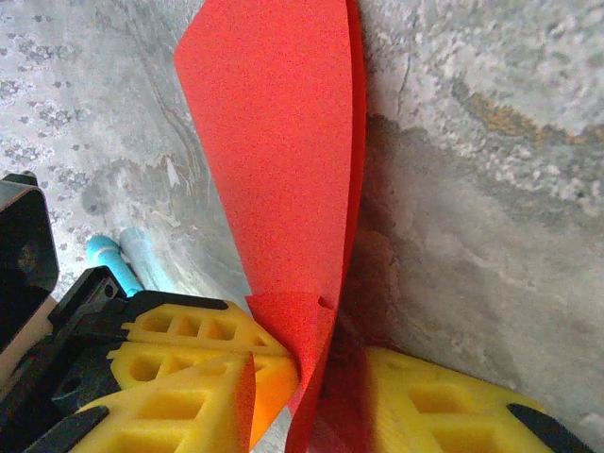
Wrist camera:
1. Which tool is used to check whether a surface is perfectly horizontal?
A spirit level
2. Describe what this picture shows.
A gripper with yellow, hollow-patterned fingers is at a piece of folded red paper above a mottled grey surface.
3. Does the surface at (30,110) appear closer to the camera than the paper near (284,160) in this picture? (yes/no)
No
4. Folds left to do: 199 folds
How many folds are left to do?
199 folds
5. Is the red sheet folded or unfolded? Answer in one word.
Folded
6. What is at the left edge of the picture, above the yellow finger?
It is a black part of the gripper.
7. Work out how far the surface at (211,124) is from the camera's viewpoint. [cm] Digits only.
14.0
